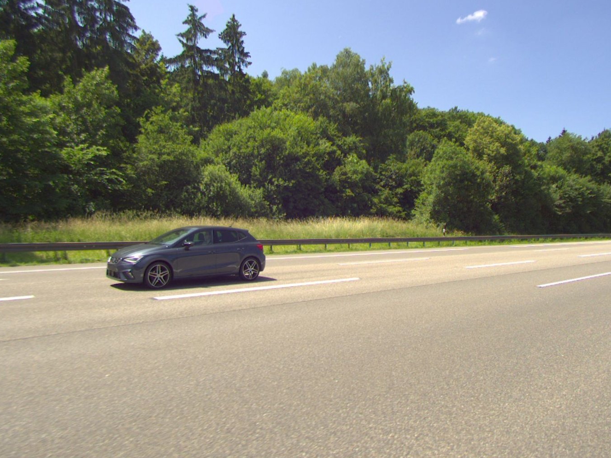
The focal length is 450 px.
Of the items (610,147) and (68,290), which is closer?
(68,290)

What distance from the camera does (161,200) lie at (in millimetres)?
35110

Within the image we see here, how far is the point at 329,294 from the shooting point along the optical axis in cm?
963

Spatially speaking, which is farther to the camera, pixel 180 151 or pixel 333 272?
pixel 180 151

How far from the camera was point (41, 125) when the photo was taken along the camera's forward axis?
92.2 feet

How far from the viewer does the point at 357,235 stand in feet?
109

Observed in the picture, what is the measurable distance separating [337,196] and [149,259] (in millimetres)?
37306

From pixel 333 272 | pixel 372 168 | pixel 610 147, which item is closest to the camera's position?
pixel 333 272

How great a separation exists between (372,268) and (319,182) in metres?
29.0

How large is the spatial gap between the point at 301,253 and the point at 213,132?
2461cm

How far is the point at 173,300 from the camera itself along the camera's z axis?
869 cm

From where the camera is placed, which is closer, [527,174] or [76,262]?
[76,262]

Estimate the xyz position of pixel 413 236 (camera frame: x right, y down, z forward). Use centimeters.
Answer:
(902, 60, 3761)

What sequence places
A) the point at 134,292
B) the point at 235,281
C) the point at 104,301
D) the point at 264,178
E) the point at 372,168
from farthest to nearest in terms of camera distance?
the point at 372,168 > the point at 264,178 > the point at 235,281 > the point at 134,292 > the point at 104,301

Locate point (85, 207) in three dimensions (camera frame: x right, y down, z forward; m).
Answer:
(-14.65, -1.39, 29.70)

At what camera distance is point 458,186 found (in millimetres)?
44946

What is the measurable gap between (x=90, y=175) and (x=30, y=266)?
1793 cm

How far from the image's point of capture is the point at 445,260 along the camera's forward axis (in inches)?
764

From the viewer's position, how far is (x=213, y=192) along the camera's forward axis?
3480 cm

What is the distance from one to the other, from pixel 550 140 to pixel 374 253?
201 feet

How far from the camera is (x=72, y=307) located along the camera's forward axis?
25.9 feet

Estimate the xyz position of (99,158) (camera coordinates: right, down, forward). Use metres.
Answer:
(-15.54, -5.11, 33.67)

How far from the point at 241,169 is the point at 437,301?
33686 mm
